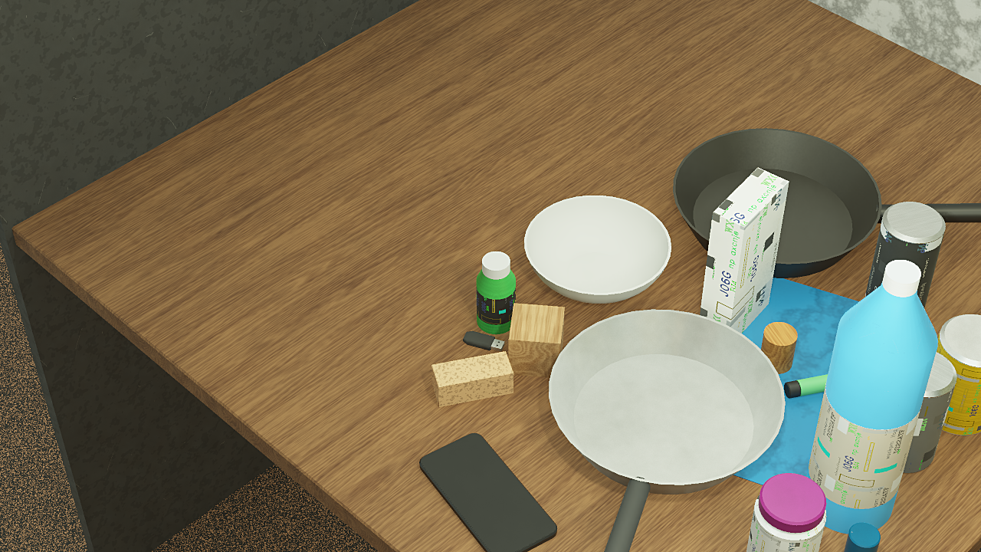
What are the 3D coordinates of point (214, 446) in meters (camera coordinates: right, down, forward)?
(-0.410, 0.254, 2.402)

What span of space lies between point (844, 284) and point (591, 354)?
322 mm

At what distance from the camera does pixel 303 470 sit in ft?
5.341

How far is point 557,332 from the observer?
1.692 meters

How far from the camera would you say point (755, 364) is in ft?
5.531

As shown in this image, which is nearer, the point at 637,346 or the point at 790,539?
the point at 790,539

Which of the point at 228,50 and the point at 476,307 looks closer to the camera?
the point at 476,307

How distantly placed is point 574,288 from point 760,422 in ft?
0.908

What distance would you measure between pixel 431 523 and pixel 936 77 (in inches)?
38.07

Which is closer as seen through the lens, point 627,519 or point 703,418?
point 627,519

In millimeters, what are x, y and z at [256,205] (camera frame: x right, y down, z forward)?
(-279, -84, 1921)

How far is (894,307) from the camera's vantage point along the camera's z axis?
139.2cm

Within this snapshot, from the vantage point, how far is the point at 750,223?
5.357 ft

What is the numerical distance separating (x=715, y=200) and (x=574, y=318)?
26.0 cm

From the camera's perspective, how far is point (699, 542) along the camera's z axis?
1.563 m

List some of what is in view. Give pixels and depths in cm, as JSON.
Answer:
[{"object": "jar", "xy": [788, 515], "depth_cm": 141.4}]

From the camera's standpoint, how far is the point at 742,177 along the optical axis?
1.950 m

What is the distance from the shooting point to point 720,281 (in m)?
1.690
